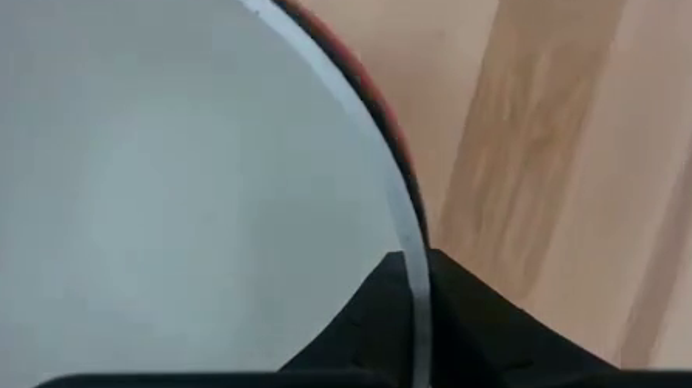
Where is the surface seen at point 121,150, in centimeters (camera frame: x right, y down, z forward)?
(-5.8, -1.1, 13.1)

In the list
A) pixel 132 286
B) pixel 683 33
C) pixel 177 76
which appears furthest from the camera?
pixel 683 33

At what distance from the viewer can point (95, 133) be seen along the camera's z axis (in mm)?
129

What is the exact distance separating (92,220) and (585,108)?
0.18m

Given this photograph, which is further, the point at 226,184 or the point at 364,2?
the point at 364,2

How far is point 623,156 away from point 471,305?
15.3cm

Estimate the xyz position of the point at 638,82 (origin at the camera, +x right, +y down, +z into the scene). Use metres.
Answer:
(0.114, -0.043, 0.189)

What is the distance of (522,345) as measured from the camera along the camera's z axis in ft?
0.21

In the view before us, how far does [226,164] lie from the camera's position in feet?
0.42

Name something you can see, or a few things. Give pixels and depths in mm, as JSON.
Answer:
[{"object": "white bowl", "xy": [98, 167], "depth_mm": 133}]

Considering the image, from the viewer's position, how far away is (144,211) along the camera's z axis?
0.14m

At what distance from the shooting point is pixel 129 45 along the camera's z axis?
114 millimetres

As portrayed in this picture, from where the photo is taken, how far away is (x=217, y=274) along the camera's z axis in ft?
0.45

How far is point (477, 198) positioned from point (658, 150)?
0.243 ft

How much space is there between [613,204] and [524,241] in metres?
0.04

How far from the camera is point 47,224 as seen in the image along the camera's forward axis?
137 mm

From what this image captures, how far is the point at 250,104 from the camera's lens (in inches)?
4.60

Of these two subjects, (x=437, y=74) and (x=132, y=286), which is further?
(x=437, y=74)
